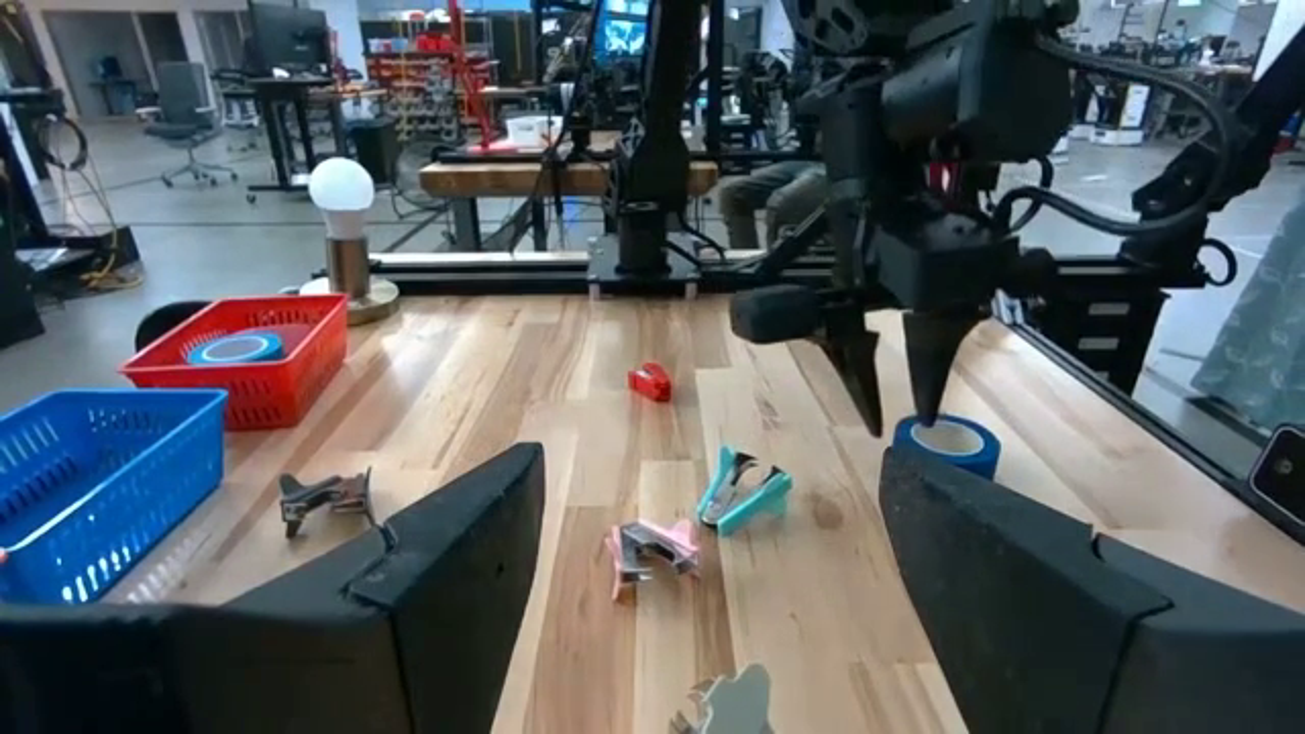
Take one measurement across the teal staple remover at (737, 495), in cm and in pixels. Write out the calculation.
Actual size ≈ 4.5 cm
Edges: (711, 485), (781, 513)
Size in pixels = √((781 − 711)² + (513 − 485)²) = 75 px
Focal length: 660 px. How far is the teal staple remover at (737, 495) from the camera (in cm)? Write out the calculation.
Distance = focal length × actual size / size in pixels = 660 × 4.5 / 75 = 39.6 cm
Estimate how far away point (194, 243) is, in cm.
378.2
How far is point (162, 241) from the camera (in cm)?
382.9
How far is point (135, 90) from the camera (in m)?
4.35
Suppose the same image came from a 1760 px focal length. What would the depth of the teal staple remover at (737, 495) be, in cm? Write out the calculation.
Distance = focal length × actual size / size in pixels = 1760 × 4.5 / 75 = 105.6 cm
